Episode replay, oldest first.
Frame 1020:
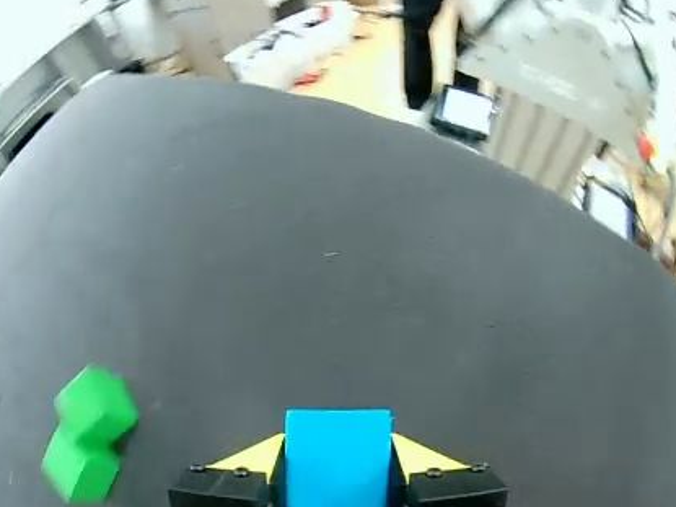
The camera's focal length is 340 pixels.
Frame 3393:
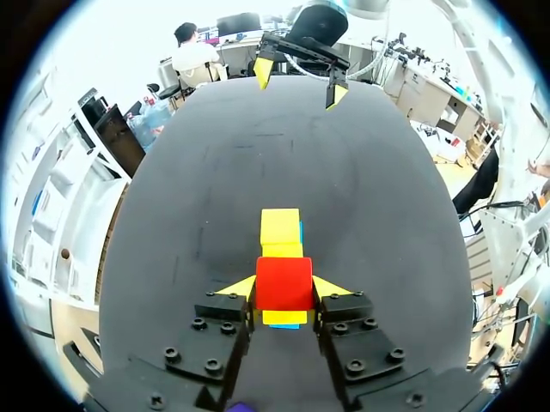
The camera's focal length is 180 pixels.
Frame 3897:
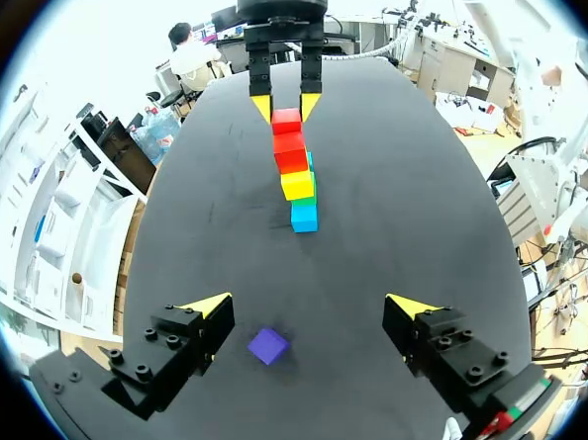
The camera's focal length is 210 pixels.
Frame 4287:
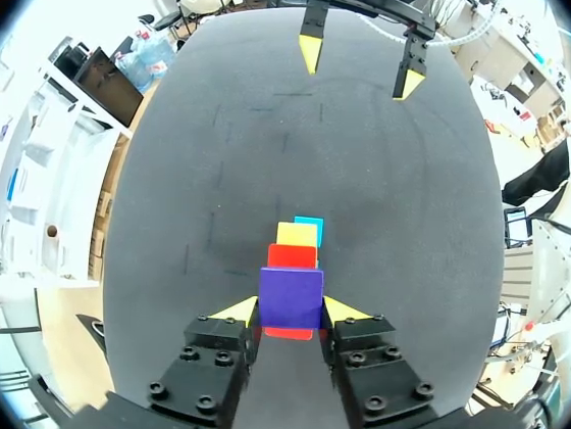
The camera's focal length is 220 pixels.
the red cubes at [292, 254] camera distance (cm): 14.9
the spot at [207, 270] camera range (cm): 25.6
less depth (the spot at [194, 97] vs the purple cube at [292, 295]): purple cube at [292, 295]
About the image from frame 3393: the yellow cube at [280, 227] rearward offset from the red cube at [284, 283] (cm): 3.9
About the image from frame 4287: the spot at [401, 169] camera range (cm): 26.0
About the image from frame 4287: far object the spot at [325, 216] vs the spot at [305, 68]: spot at [305, 68]
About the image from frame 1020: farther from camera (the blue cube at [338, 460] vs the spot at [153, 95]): spot at [153, 95]
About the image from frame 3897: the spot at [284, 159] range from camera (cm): 19.5
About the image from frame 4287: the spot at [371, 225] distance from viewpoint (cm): 24.9
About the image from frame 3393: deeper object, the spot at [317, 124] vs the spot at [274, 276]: spot at [317, 124]
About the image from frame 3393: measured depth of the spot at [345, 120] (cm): 36.3
